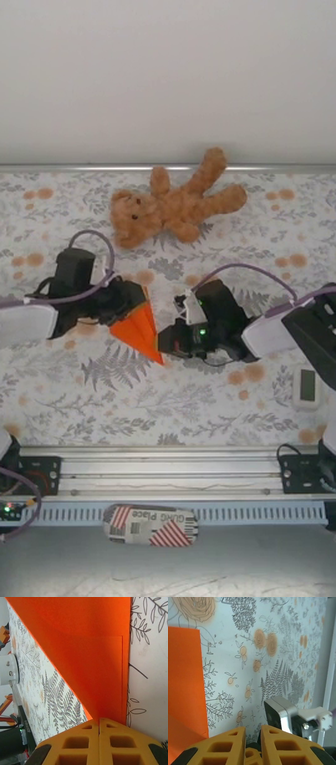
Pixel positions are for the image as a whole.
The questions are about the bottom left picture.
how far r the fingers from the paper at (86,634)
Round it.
5 cm
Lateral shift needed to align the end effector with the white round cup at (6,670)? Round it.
24 cm left
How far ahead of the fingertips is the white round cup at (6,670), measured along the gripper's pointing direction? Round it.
28 cm
